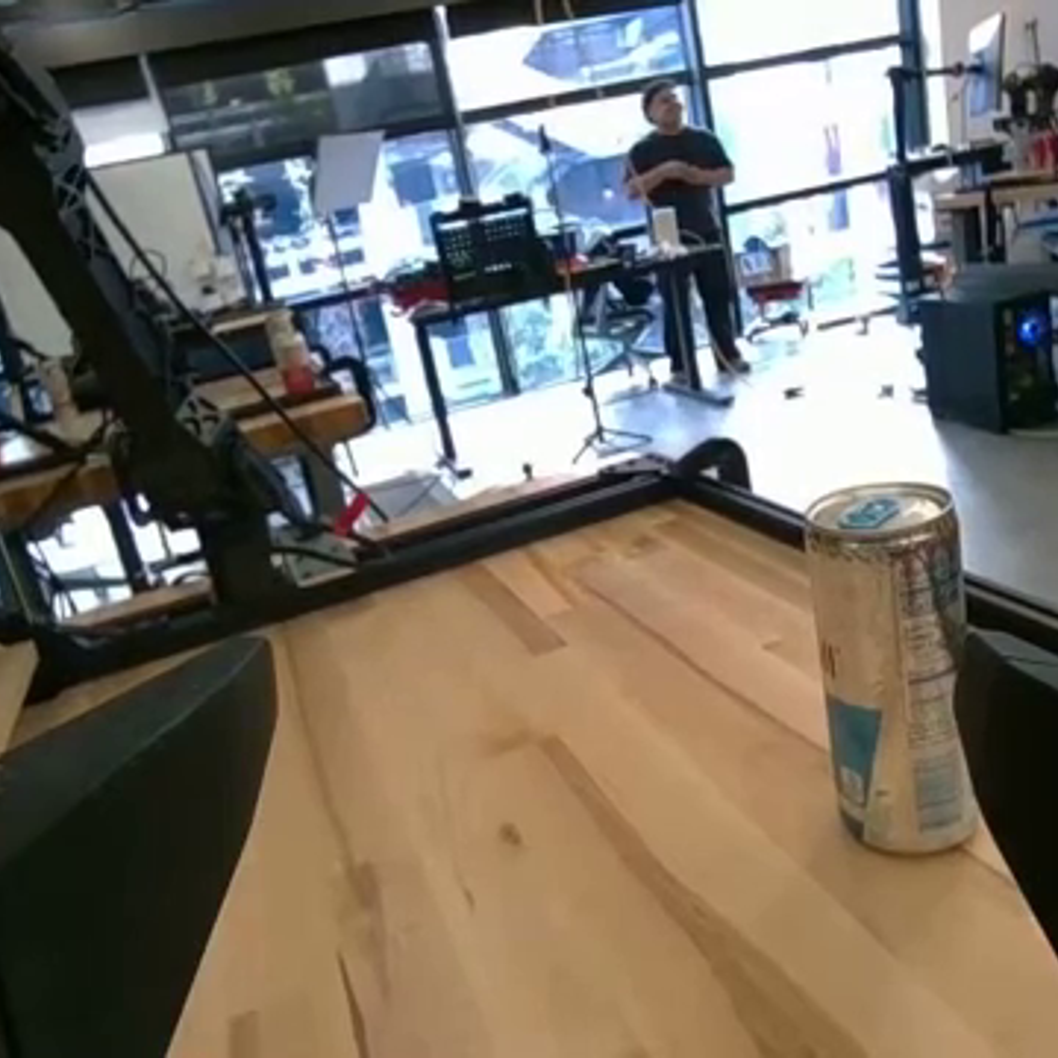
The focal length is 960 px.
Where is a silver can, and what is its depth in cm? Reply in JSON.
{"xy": [883, 527], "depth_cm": 32.5}
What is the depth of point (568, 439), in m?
3.61
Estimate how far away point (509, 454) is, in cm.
358.0
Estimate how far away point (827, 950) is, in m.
0.33
